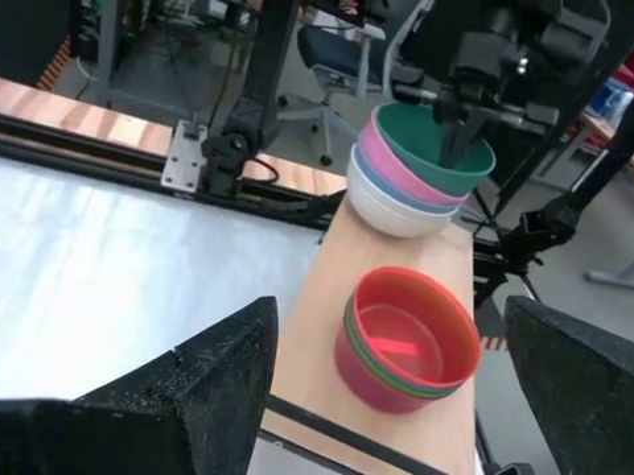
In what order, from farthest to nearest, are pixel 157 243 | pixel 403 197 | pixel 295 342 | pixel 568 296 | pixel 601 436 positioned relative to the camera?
pixel 568 296, pixel 157 243, pixel 403 197, pixel 295 342, pixel 601 436

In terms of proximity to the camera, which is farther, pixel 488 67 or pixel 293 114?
pixel 293 114

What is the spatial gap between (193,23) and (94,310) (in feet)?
10.424

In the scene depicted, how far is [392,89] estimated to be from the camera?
1.627 feet

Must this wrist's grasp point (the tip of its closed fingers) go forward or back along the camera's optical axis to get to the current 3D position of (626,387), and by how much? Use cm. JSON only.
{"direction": "back", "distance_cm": 4.7}

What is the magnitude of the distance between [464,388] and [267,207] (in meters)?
0.437

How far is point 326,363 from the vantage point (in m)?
0.376

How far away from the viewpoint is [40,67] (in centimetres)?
234.7

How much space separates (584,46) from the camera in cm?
43.8

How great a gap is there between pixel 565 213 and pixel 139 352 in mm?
702

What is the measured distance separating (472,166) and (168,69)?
2.578 meters

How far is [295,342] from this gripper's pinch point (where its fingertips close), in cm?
28.6

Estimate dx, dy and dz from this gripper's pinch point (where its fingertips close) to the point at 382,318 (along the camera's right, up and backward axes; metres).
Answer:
(0.042, -0.056, -0.290)

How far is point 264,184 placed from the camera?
0.765 m

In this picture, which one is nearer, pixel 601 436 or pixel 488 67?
pixel 601 436

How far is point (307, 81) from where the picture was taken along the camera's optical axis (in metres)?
3.155

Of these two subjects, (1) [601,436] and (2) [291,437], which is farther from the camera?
(2) [291,437]

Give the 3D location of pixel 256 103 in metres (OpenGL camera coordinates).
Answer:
(-0.081, 0.183, -0.595)

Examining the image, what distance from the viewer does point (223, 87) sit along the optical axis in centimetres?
269.5

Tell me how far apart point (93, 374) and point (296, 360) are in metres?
0.228

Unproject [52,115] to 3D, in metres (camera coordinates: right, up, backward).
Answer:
(-0.420, 0.195, -0.717)

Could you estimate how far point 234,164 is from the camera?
653mm

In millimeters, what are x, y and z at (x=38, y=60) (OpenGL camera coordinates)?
(-1473, 945, -2400)

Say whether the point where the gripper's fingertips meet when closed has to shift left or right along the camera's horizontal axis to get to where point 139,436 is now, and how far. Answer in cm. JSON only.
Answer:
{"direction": "left", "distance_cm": 4.0}

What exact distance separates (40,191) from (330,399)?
49.0cm

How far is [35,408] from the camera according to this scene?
0.037 meters

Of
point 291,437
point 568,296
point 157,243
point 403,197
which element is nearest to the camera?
point 291,437
